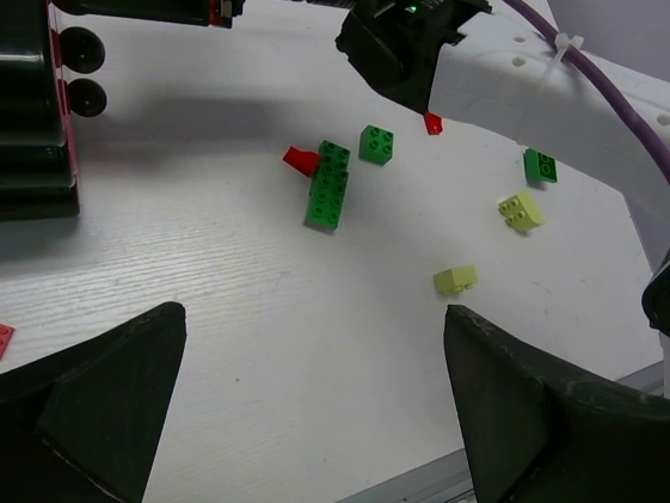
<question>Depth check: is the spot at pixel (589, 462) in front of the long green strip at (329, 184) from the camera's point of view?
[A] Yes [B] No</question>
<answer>[A]</answer>
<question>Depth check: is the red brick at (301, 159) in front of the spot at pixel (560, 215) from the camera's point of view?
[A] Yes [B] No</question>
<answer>[A]</answer>
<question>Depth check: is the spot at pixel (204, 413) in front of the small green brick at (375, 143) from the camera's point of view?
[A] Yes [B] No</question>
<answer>[A]</answer>
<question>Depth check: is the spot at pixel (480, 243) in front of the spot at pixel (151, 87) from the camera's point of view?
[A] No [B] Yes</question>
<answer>[A]</answer>
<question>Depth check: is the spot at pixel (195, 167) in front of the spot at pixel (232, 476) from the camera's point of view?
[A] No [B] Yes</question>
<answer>[A]</answer>
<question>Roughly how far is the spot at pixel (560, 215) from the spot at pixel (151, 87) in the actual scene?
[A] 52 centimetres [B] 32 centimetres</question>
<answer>[A]</answer>
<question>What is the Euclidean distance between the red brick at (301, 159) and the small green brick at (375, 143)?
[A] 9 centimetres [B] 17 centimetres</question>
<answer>[A]</answer>
